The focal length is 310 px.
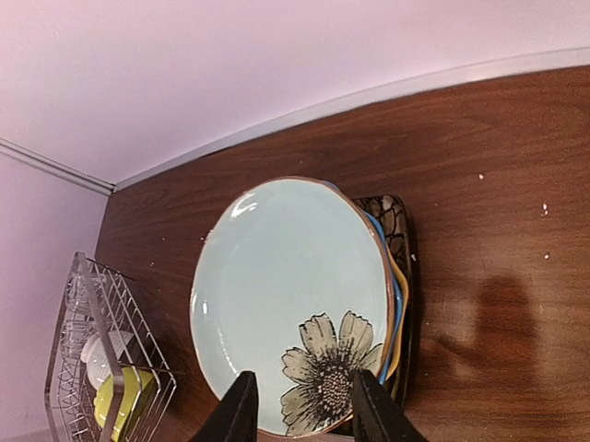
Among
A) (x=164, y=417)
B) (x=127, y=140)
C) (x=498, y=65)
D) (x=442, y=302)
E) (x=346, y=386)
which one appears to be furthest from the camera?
(x=127, y=140)

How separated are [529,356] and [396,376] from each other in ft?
0.32

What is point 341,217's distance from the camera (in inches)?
7.84

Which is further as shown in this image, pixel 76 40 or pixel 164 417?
pixel 164 417

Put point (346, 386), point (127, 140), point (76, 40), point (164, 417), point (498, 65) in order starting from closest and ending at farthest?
point (346, 386), point (498, 65), point (76, 40), point (164, 417), point (127, 140)

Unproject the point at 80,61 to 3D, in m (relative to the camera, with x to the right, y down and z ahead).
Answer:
(-0.286, -0.206, 0.302)

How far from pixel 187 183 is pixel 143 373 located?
0.29 m

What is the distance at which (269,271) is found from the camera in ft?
0.81

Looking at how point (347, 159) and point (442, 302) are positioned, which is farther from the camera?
point (347, 159)

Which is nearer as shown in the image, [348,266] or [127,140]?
[348,266]

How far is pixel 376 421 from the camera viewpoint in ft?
0.20

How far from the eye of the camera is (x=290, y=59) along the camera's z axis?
0.30m

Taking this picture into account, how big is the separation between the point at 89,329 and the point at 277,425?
1.259ft

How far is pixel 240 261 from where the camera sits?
0.872 ft

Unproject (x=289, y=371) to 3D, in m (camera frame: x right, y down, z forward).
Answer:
(-0.007, 0.112, 0.211)

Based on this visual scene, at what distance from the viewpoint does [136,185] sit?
0.62 m

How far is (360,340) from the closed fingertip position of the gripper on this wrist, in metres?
0.10

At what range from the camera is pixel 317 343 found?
0.20 metres

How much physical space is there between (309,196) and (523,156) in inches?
6.92

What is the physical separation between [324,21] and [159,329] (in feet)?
1.47

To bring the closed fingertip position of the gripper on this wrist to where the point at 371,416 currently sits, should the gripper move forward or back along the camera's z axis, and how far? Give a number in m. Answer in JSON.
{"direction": "back", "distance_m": 0.026}

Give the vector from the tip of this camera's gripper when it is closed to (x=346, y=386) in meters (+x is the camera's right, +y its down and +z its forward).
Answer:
(0.027, 0.049, 0.082)

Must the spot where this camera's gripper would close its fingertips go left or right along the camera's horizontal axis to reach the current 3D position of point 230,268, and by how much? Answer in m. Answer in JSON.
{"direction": "left", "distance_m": 0.062}

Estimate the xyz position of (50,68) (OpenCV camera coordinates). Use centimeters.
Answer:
(-35.3, -21.3, 30.8)

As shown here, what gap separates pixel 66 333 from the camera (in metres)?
0.38

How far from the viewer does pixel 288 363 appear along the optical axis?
0.21m

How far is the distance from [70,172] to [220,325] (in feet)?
2.35
